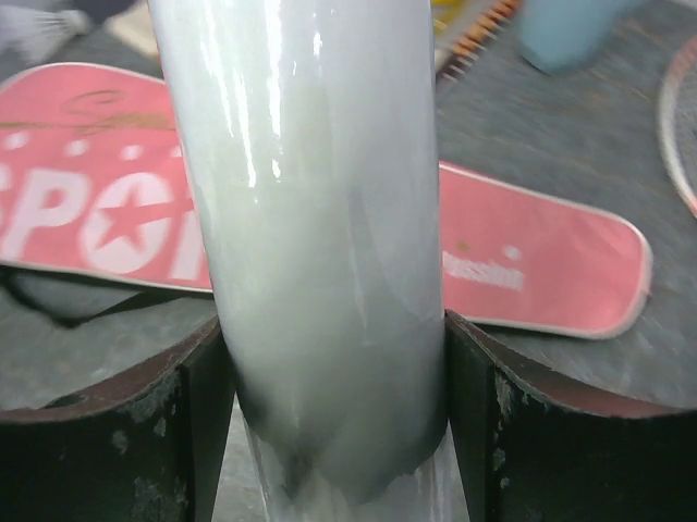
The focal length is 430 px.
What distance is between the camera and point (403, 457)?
111 millimetres

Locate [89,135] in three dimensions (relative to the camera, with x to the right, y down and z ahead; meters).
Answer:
(-0.275, -0.136, 0.451)

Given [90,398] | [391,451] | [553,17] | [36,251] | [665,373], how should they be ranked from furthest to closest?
[36,251]
[553,17]
[665,373]
[391,451]
[90,398]

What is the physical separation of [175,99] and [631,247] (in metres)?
0.34

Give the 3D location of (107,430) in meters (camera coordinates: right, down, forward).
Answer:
(-0.036, 0.026, 0.064)

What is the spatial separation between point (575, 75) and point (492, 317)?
0.836 feet

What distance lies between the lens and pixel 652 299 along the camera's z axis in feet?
1.09

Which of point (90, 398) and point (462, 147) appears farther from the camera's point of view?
point (462, 147)

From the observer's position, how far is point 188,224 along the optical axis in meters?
0.40

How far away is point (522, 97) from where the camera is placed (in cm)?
40.3

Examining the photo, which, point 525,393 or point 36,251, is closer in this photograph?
point 525,393

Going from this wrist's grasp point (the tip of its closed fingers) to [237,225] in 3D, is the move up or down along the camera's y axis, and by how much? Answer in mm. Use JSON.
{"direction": "up", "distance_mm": 29}

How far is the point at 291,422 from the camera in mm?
104

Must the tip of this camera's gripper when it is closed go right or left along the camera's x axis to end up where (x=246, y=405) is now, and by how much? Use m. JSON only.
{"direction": "left", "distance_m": 0.026}

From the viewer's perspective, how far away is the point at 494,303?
0.33 m

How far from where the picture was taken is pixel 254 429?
0.12 m

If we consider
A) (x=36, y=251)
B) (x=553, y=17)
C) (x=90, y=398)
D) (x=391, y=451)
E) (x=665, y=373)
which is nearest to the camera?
(x=90, y=398)

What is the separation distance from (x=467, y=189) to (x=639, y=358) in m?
0.18

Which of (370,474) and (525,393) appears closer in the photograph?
(525,393)

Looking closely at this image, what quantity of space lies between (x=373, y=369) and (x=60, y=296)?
42.6 centimetres

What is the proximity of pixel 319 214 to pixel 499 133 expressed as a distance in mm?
361

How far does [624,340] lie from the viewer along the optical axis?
326 mm

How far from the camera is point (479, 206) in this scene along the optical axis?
1.150ft

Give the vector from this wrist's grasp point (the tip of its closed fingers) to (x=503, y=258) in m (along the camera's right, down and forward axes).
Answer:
(0.126, -0.024, 0.186)

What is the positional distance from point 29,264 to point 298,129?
445 mm

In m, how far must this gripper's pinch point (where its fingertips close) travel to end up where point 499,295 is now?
0.22

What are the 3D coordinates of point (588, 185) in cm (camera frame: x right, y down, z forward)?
(21.1, -6.7, 36.8)
